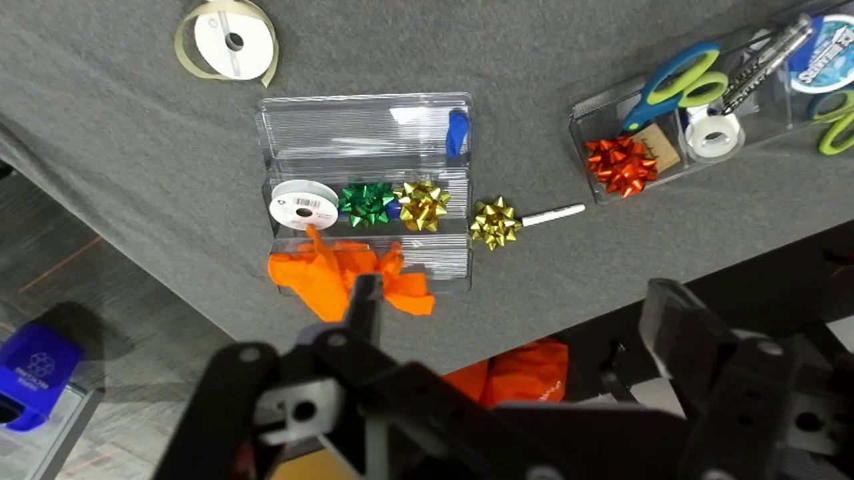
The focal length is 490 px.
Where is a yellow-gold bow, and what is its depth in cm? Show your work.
Location: (421, 205)
Edges: (420, 231), (422, 182)
Apparent size = sqrt((422 - 420)**2 + (231 - 182)**2) = 49 px
Real size ~ 5.9 cm
Depth = focal length * real size / apparent size = 490 * 5.9 / 49 = 59.0 cm
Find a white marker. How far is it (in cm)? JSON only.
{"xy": [553, 214], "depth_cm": 68.3}
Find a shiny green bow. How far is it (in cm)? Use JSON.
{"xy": [365, 203], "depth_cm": 58.5}
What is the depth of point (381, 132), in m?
0.61
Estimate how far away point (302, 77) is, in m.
0.56
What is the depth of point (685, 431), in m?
0.09
